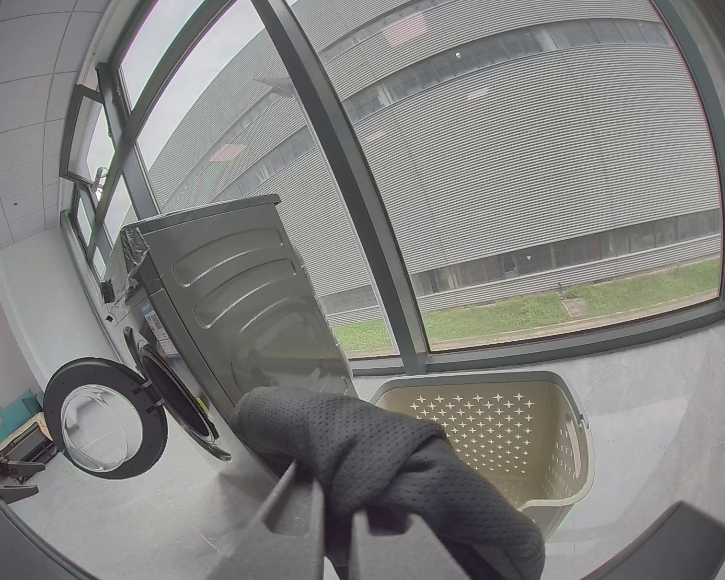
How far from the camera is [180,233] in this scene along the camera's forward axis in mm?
370

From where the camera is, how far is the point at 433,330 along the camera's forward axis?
104.4cm

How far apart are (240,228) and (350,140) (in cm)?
53.9

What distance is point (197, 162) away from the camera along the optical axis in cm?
108.7

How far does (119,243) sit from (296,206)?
778mm

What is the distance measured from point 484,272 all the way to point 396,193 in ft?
1.419

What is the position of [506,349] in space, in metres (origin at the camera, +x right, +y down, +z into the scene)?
(0.575, 0.224, 0.905)

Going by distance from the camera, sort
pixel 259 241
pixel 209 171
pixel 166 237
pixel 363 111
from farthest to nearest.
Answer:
pixel 209 171 > pixel 363 111 > pixel 259 241 > pixel 166 237

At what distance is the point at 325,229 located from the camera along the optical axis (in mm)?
1012

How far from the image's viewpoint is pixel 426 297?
100.1 centimetres

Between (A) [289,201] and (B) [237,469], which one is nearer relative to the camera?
(B) [237,469]

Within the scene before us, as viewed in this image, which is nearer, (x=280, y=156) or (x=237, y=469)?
(x=237, y=469)

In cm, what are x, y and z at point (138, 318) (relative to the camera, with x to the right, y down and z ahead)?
(-43.8, 4.9, 36.8)

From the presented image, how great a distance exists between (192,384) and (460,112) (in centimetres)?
104.5

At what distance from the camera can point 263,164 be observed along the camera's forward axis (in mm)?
976

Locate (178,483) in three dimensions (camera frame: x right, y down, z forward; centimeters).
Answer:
(-78.4, 84.9, 70.7)

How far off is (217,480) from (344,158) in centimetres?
129.3

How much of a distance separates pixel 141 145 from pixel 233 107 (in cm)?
98.3

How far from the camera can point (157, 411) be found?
583 mm

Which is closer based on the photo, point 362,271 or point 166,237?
point 166,237

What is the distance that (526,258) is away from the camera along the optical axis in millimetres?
813

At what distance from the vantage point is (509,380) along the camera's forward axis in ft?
1.351

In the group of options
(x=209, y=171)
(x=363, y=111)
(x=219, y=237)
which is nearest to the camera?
(x=219, y=237)
